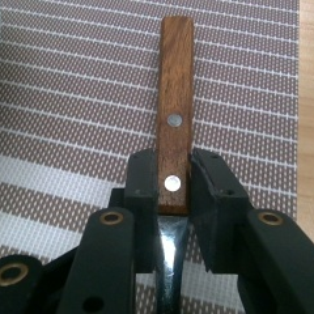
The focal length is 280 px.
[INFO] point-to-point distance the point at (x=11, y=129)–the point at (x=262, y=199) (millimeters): 111
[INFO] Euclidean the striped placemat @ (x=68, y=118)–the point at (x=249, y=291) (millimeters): 99
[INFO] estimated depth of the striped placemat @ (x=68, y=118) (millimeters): 127
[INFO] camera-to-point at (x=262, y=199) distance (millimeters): 113
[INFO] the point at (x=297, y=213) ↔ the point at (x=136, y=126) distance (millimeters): 74
